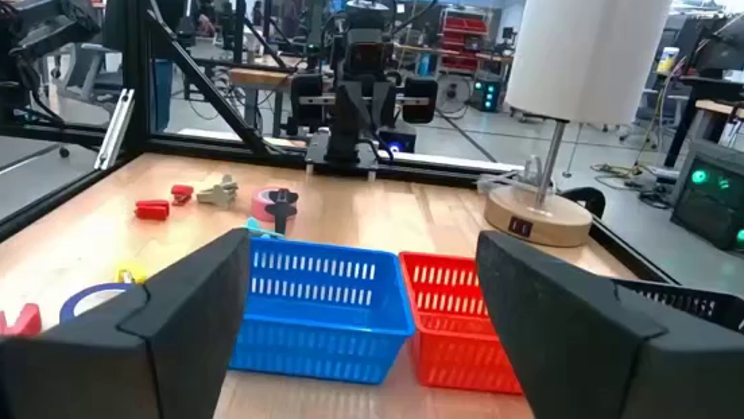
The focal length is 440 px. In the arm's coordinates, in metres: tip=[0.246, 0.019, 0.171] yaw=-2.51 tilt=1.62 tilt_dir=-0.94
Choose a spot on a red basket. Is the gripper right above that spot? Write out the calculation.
Red basket: at (458, 353)
Spot straight below the gripper: below the picture
Error right in the picture ≈ 0.096 m
Error up in the picture ≈ 0.153 m
Picture right, in the arm's axes = (cos(yaw), sin(yaw)) = (cos(-2.51), sin(-2.51)) = (-0.807, -0.590)
Picture up, in the arm's axes = (-sin(yaw), cos(yaw)) = (0.590, -0.807)
Move = error right × picture right + error up × picture up = 0.096 × (-0.807, -0.590) + 0.153 × (0.590, -0.807) = (0.013, -0.180) m
Target = tip + move = (0.246, 0.019) + (0.013, -0.180) = (0.259, -0.161) m
Distance to move = √(0.013² + (-0.180)²) = 0.180 m
Lined up (within 0.02 m)? 0.180 ≥ 0.02, so no
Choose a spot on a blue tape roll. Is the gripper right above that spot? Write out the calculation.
Blue tape roll: at (76, 299)
Spot straight below the gripper: below the picture
Error right in the picture ≈ -0.189 m
Error up in the picture ≈ 0.192 m
Picture right, in the arm's axes = (cos(yaw), sin(yaw)) = (cos(-2.51), sin(-2.51)) = (-0.807, -0.590)
Picture up, in the arm's axes = (-sin(yaw), cos(yaw)) = (0.590, -0.807)
Move = error right × picture right + error up × picture up = -0.189 × (-0.807, -0.590) + 0.192 × (0.590, -0.807) = (0.266, -0.043) m
Target = tip + move = (0.246, 0.019) + (0.266, -0.043) = (0.512, -0.024) m
Distance to move = √(0.266² + (-0.043)²) = 0.269 m
Lined up (within 0.02 m)? 0.269 ≥ 0.02, so no
